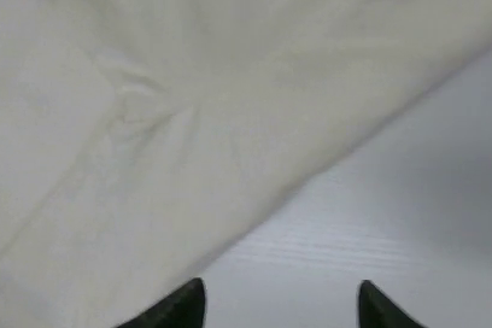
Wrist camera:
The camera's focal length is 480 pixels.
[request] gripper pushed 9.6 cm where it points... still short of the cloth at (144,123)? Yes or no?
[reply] Yes
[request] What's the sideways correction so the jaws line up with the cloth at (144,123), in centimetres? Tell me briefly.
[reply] Something like 8.7 cm to the left.
